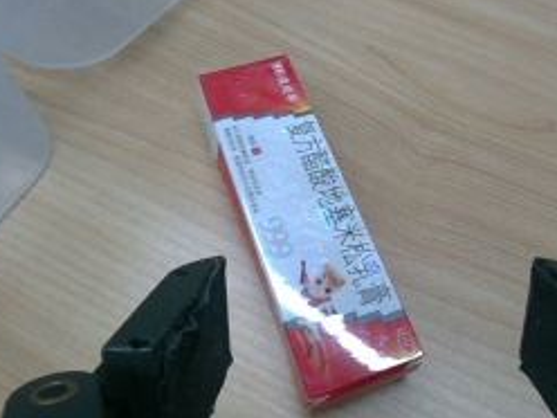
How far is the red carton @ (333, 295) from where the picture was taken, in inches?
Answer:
6.4 in
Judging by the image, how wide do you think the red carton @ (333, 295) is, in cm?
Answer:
3.9 cm
